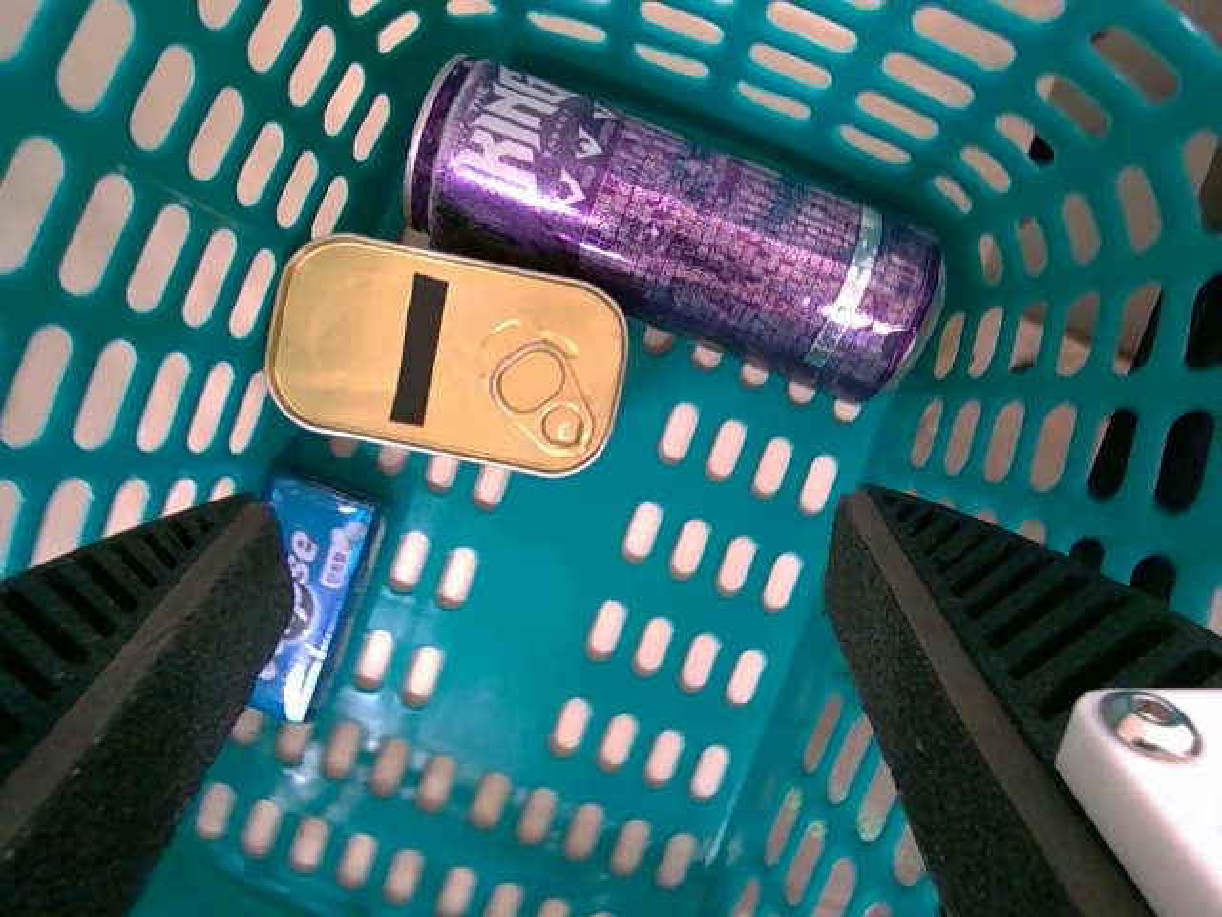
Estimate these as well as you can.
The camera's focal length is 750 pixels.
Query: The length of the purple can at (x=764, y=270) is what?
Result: roughly 15.1 centimetres
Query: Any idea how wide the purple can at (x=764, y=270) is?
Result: roughly 5.1 centimetres
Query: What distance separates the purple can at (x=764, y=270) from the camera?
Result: roughly 20.7 centimetres
